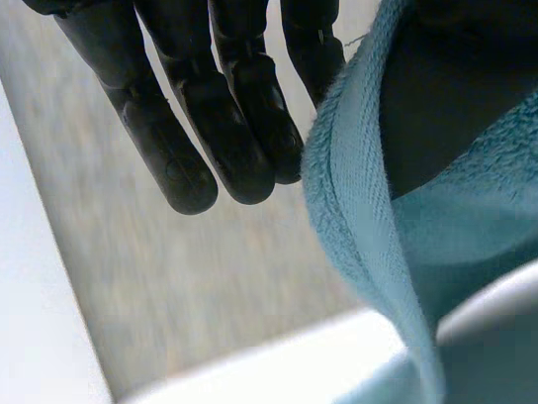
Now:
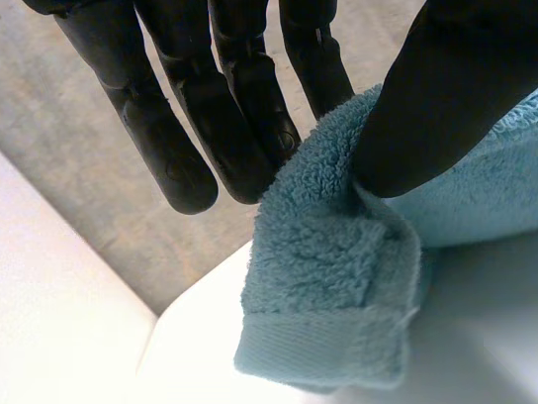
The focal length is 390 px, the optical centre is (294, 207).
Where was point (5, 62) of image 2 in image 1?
[84, 115]
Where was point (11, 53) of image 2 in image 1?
[93, 109]
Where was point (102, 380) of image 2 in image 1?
out of view
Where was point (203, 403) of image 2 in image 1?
out of view
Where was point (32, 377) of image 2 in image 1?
out of view
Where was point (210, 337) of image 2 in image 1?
out of view
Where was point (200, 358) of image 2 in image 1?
out of view
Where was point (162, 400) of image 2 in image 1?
out of view
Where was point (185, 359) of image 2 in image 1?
out of view
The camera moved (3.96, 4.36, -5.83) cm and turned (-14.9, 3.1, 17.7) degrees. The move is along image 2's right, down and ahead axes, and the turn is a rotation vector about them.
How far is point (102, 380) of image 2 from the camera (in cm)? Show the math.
Match in image 1: out of view, so can't triangulate
Depth ≈ 41.9 cm
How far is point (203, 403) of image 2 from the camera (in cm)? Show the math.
Match in image 1: out of view, so can't triangulate
Depth ≈ 31.8 cm
